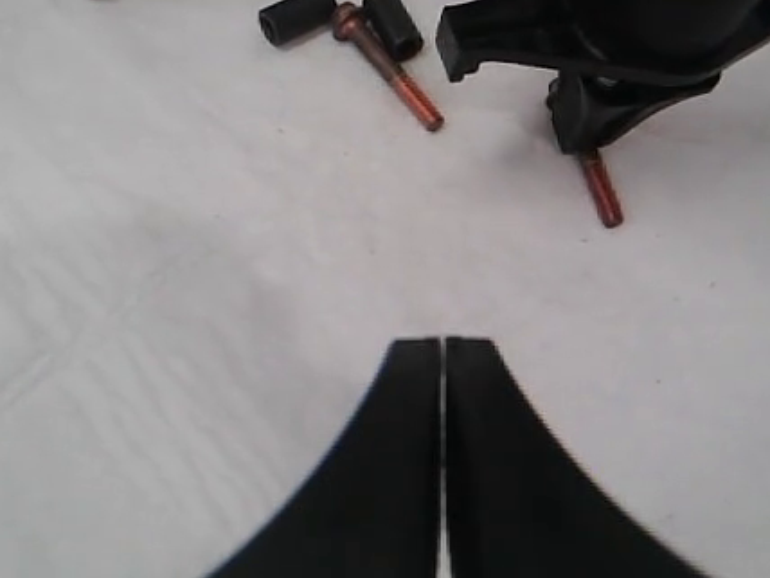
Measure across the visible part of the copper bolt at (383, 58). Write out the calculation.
True size ≈ 7.0 cm
Edge pixels: (336, 11), (443, 118)
Size in the image = √((443 − 336)² + (118 − 11)²) = 151 px
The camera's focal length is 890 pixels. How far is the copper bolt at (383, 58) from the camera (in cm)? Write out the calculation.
Distance from the camera = focal length × true size / size in the image = 890 × 7.0 / 151 = 41.3 cm
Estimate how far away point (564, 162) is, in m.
0.399
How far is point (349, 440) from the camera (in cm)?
8.9
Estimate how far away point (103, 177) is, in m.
0.364
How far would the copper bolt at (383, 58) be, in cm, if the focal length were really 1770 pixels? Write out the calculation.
Distance from the camera = focal length × true size / size in the image = 1770 × 7.0 / 151 = 82.1 cm
